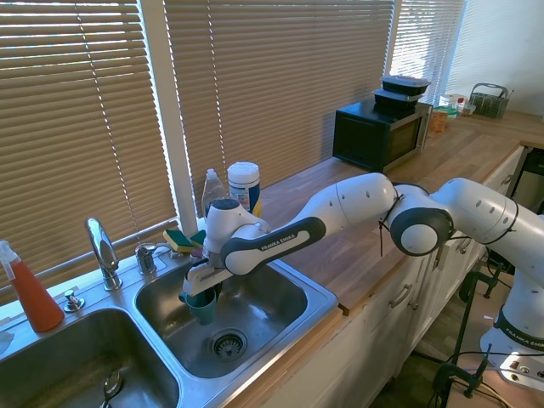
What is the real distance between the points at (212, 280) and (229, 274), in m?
0.062
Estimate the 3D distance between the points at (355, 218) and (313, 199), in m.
0.105
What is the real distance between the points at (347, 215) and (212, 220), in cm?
33.7
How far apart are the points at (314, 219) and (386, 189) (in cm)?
16.6
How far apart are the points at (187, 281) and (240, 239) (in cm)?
21.9
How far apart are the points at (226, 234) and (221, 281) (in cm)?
20.0
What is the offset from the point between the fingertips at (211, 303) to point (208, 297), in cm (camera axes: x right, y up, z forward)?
-0.4, 2.1, -2.1
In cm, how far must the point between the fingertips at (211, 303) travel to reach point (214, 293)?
5.0
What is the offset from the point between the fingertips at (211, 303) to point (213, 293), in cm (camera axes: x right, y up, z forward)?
1.3, 3.7, -3.4
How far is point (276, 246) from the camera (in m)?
0.766
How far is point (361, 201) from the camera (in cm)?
73.5
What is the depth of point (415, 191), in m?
0.758
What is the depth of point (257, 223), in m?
0.876
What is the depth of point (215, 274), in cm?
94.9
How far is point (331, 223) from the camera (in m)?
0.759
